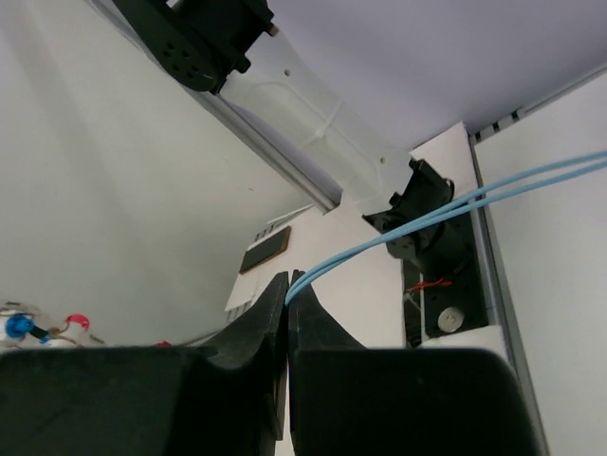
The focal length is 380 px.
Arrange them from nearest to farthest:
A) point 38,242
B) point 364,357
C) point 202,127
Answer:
point 364,357, point 202,127, point 38,242

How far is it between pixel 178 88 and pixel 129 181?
30.7 cm

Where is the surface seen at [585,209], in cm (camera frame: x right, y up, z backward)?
(28.5, 2.2, -37.6)

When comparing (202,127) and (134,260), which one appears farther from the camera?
(134,260)

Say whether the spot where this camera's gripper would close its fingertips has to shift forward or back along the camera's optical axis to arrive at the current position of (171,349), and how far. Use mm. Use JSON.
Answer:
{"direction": "back", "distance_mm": 115}

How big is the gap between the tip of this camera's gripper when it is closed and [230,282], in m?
1.03

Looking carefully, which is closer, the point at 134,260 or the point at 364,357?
the point at 364,357

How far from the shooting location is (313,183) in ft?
2.48

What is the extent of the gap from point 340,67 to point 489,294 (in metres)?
0.42

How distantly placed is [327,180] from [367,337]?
35.3cm

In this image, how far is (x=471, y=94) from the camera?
59.2 centimetres

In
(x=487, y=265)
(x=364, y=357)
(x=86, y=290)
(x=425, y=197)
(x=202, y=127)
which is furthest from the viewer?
(x=86, y=290)

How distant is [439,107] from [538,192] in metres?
0.25

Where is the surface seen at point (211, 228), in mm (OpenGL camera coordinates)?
(-245, 6, -983)

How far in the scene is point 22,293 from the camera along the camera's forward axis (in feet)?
4.43

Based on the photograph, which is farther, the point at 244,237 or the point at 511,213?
the point at 244,237

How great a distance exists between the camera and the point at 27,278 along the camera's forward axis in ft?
4.19

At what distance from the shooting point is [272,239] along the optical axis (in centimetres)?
89.5

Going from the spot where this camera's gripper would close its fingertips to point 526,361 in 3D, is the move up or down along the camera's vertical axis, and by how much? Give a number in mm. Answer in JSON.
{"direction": "down", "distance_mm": 97}

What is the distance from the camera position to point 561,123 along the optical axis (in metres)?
0.47

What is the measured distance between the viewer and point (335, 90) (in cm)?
63.7

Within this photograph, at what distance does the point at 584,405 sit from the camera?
28.2 cm

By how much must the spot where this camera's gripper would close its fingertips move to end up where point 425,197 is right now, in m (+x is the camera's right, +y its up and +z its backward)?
(0.127, 0.053, -0.230)

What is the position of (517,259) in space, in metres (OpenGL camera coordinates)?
(0.228, -0.031, -0.400)

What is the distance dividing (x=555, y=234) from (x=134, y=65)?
71.7 centimetres

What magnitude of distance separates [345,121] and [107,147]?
689 millimetres

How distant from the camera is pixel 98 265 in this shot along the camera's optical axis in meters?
1.16
